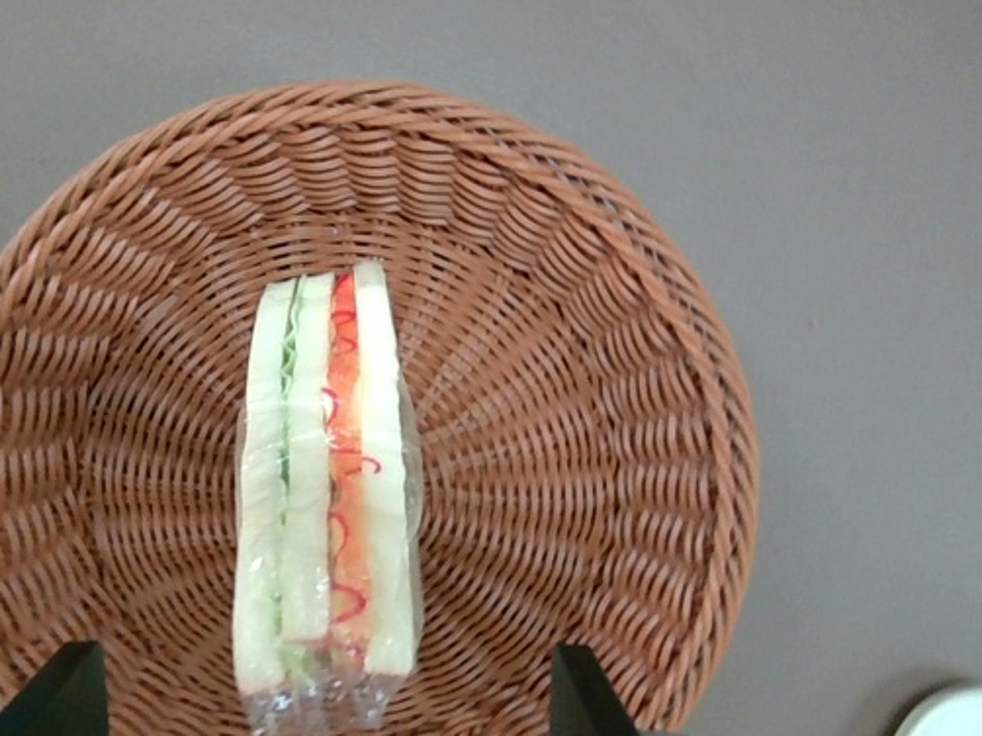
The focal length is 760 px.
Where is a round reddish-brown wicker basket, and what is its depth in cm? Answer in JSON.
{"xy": [581, 425], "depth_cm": 30.4}
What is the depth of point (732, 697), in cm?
33.6
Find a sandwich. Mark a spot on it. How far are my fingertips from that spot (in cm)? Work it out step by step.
Where the fingertips would meet: at (334, 656), depth ≈ 16.3 cm
Sandwich: at (329, 502), depth ≈ 21.7 cm
Forward = object depth - fingertip depth = 21.7 - 16.3 = 5.4 cm
Right of the fingertips ≈ -0.5 cm
Down from the fingertips ≈ -2.7 cm
Distance = √(forward² + right² + down²) = √(5.4² + (-0.5)² + (-2.7)²) = 6.1 cm
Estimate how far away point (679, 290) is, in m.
0.255
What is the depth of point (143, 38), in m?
0.297
